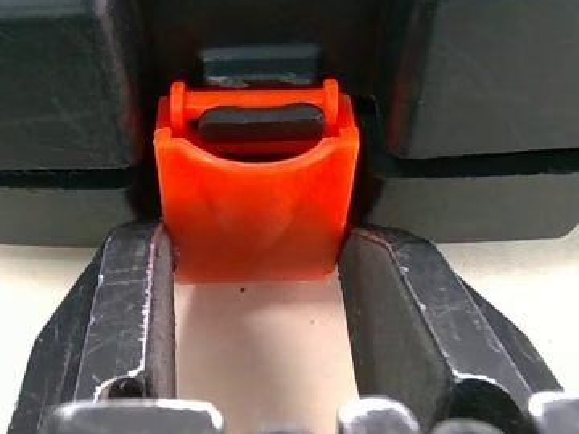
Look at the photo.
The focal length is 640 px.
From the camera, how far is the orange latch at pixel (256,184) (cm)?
Approx. 8.3cm.
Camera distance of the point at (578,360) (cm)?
Approx. 10.8cm.
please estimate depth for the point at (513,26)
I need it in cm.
Approx. 6.8cm.
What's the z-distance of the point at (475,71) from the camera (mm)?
Approx. 73mm.
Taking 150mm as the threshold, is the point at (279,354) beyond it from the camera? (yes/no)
No.
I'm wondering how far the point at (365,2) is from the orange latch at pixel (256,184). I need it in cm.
Approx. 2.6cm.
